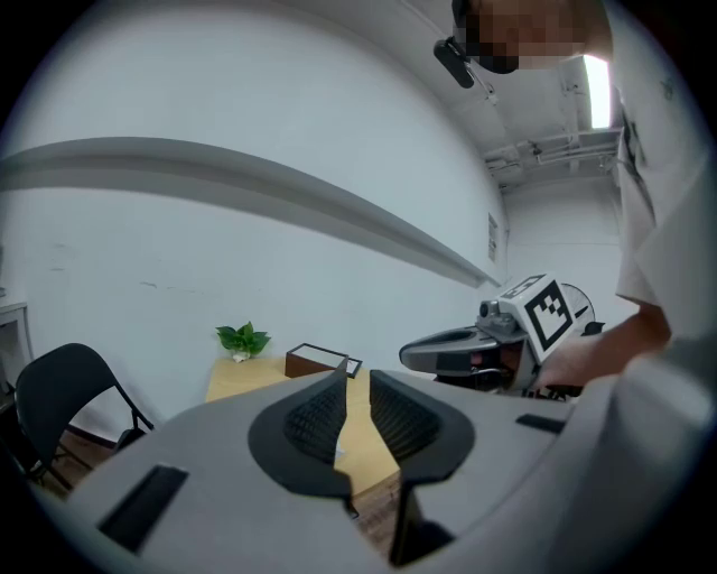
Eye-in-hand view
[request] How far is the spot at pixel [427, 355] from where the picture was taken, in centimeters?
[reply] Its depth is about 16cm.
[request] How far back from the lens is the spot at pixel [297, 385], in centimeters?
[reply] Somewhere near 9cm.
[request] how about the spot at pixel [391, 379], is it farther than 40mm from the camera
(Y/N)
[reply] Y
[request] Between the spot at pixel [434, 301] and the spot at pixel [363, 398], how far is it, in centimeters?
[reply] 104cm
